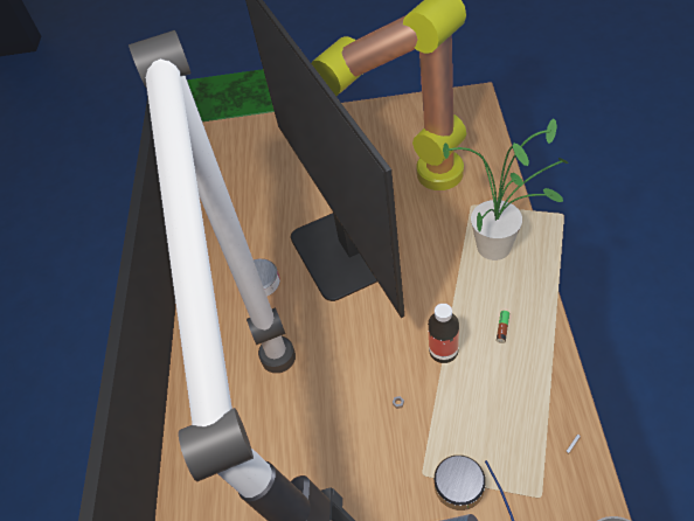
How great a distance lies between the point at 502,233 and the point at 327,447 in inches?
21.10

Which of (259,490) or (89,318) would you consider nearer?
(259,490)

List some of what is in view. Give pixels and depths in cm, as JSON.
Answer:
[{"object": "monitor", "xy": [332, 169], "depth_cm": 121.8}, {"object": "can", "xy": [459, 483], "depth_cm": 112.1}]

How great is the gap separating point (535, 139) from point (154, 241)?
5.745ft

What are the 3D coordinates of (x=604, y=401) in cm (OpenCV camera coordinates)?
(74.7, 40.8, 197.6)

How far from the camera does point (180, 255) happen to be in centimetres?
71.6

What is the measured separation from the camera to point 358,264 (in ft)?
4.77

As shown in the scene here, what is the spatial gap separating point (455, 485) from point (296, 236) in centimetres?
65.2

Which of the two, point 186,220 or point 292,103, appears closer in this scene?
point 186,220

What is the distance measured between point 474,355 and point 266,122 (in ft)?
2.81

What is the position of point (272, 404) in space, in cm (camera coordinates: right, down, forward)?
(-14.0, 27.2, 128.9)

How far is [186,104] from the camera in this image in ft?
2.83

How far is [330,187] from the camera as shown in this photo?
51.19 inches

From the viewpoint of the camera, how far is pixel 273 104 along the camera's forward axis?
1.48 m

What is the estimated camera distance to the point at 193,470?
638 millimetres

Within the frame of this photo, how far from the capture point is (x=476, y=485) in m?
1.11

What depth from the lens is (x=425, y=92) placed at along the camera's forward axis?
1.39 m

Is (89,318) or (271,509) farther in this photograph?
(89,318)
